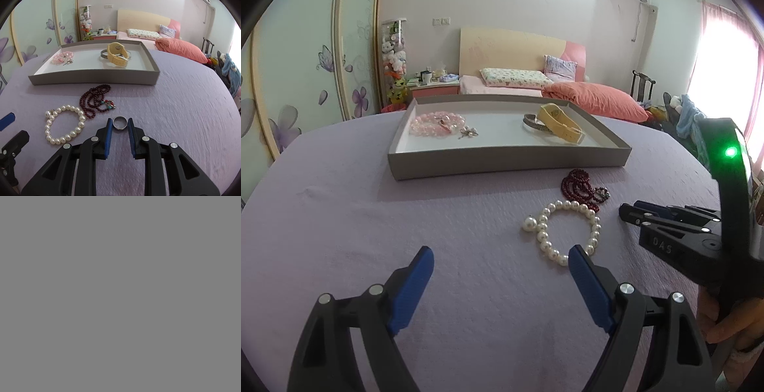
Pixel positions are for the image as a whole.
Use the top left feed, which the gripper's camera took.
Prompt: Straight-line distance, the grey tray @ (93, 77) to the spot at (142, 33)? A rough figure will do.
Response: 1692 mm

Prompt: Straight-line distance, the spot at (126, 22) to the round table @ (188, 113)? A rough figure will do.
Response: 2073 mm

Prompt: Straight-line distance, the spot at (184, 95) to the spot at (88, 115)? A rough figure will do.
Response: 196 mm

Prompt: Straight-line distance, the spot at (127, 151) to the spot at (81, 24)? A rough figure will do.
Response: 2174 mm

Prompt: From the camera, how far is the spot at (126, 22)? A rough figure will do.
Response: 1471 mm

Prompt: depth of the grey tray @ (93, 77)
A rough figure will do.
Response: 166 mm

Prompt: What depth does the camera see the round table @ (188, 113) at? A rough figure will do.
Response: 141 mm

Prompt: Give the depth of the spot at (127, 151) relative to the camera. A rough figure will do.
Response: 104 mm

